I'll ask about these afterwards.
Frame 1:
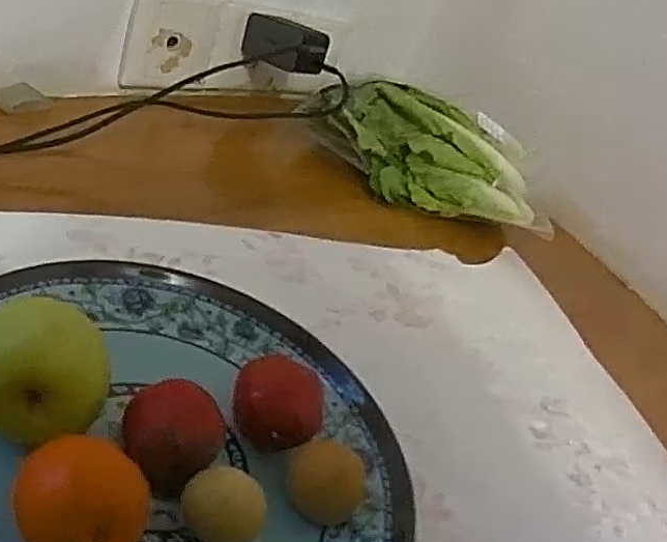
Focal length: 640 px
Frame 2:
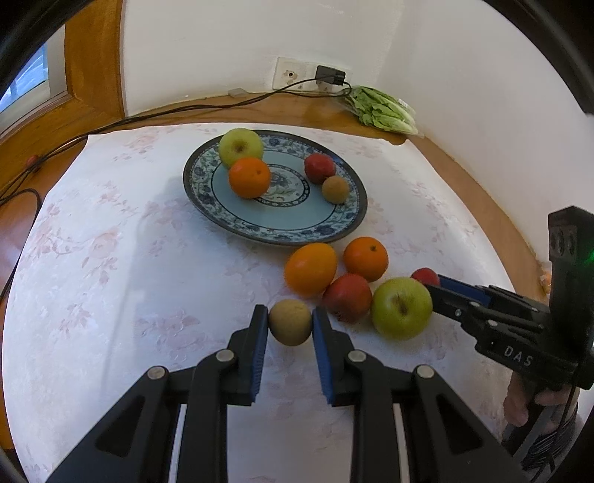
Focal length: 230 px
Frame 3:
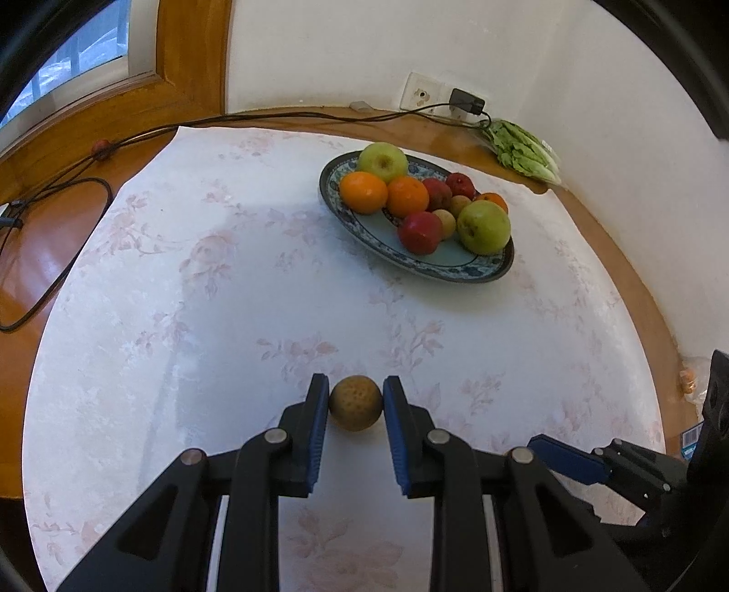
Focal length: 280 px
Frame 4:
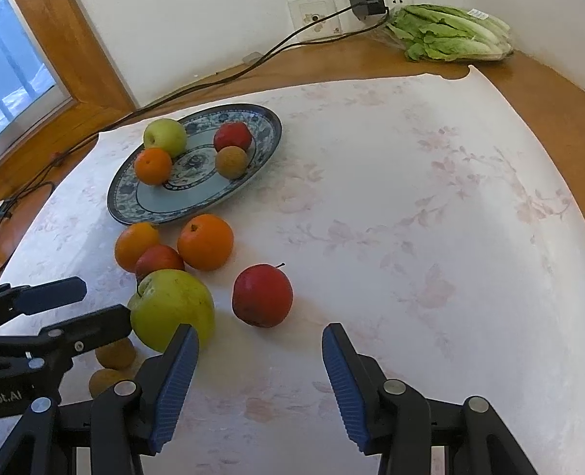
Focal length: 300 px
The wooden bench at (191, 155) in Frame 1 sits 43.1 centimeters from the camera.
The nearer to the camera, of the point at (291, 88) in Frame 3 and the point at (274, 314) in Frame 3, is the point at (274, 314) in Frame 3.
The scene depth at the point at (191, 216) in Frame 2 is 17.5 centimeters.
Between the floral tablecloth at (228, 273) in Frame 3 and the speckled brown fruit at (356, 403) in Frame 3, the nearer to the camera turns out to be the speckled brown fruit.
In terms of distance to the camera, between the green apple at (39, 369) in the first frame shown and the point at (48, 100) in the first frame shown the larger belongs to the point at (48, 100) in the first frame shown.
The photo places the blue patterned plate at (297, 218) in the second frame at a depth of 19.2 centimeters.
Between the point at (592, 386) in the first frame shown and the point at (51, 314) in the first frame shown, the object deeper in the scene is the point at (592, 386) in the first frame shown.
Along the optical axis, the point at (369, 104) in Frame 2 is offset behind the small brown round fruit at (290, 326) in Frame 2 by 30.6 centimeters.
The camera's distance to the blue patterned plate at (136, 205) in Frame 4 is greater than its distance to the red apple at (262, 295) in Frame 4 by 10.5 centimeters.
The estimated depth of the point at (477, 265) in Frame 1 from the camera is 46.8 centimeters.
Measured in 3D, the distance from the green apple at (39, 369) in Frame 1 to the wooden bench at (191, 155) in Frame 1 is 29.5 centimeters.
